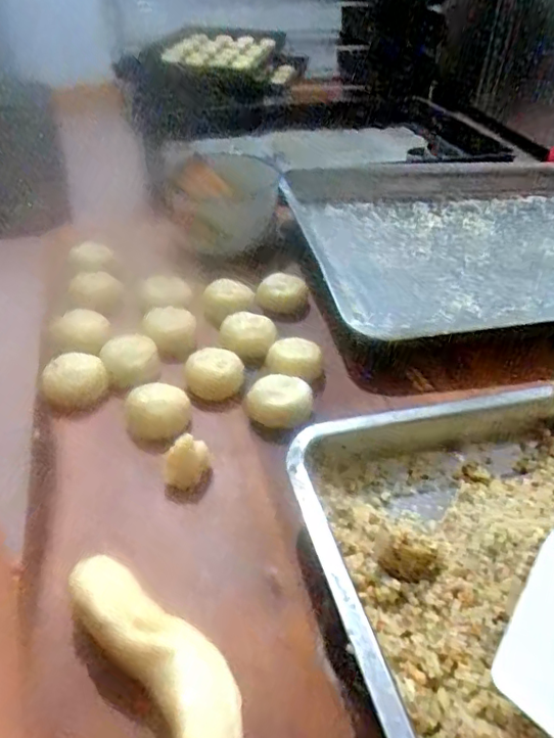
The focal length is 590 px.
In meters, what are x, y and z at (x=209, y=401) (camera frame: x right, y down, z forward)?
(-0.059, 0.028, 0.516)

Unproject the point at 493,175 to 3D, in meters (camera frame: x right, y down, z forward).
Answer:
(0.334, -0.299, 0.913)

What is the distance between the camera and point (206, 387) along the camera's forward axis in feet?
1.703

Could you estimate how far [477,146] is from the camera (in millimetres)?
892

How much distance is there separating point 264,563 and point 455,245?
1.731 feet

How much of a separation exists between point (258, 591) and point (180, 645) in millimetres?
79

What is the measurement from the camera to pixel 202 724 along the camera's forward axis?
0.294 metres

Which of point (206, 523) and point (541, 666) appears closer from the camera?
point (541, 666)

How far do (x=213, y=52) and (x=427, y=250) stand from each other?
73.89 inches

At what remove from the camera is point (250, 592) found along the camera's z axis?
0.391 metres

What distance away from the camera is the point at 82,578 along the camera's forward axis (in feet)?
1.156

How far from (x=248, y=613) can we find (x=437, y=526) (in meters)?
0.142

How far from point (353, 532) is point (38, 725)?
210mm

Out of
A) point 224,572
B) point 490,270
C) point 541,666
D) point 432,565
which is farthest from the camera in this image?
point 490,270

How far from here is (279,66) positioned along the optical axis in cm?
191.7

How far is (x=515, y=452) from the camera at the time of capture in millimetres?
476

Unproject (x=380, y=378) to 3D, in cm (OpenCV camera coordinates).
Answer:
(10.5, 1.0, 59.9)

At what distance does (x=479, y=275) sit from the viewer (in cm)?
71.5

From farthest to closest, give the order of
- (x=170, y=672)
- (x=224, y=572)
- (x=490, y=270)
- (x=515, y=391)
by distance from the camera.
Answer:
(x=490, y=270) > (x=515, y=391) > (x=224, y=572) > (x=170, y=672)

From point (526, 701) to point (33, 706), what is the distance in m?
0.253

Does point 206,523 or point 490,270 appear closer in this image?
point 206,523

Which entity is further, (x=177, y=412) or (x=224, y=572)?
(x=177, y=412)

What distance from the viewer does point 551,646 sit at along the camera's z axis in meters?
0.283
